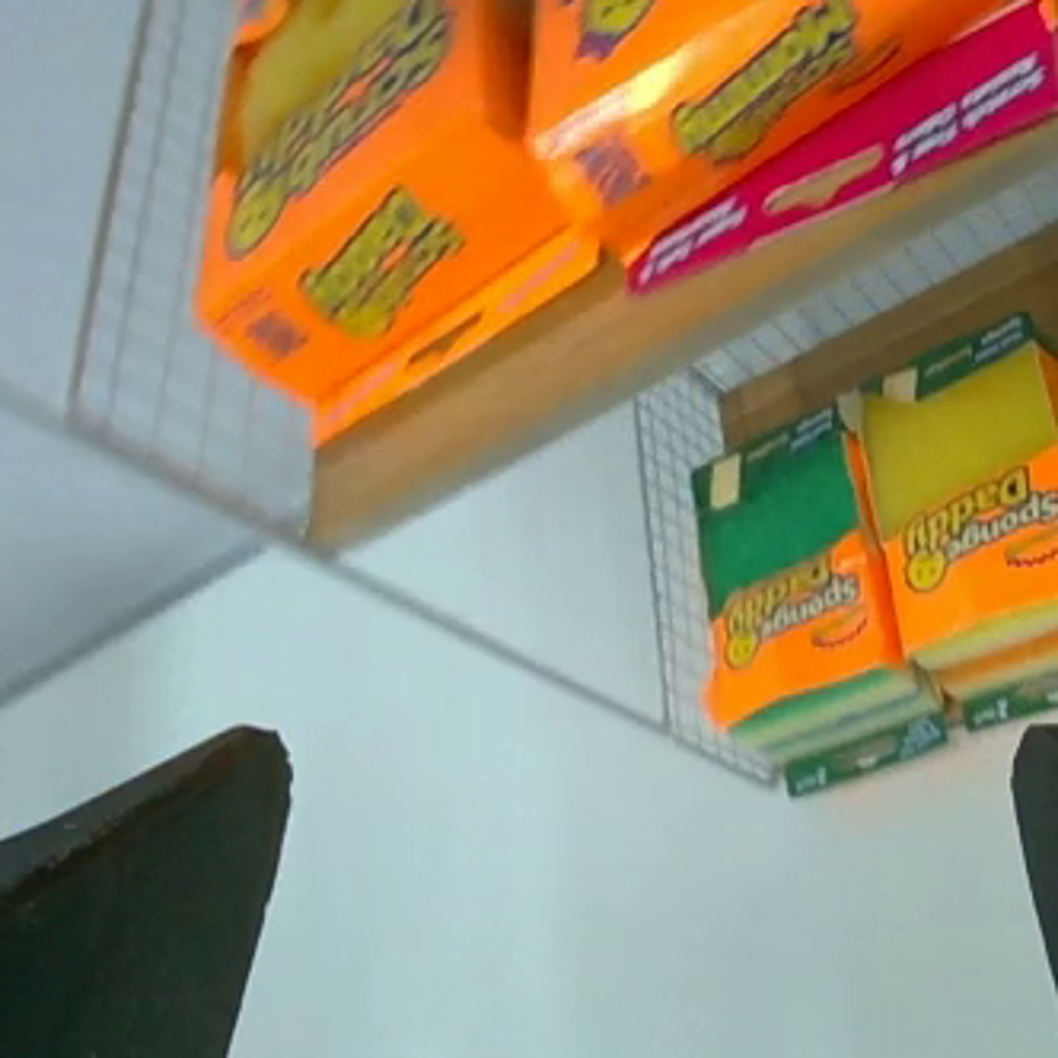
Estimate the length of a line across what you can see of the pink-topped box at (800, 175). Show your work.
Actual size: about 9.5 cm
Edge pixels: (634, 259), (1056, 48)
Size in pixels = sqrt((1056 - 634)^2 + (259 - 48)^2) = 472 px
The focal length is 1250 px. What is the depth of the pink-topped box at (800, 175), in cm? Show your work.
Depth = focal length * actual size / size in pixels = 1250 * 9.5 / 472 = 25.2 cm
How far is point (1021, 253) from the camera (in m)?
0.518
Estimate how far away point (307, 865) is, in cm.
65.6
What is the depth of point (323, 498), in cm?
32.5
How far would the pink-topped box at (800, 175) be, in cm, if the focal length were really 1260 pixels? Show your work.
Depth = focal length * actual size / size in pixels = 1260 * 9.5 / 472 = 25.4 cm
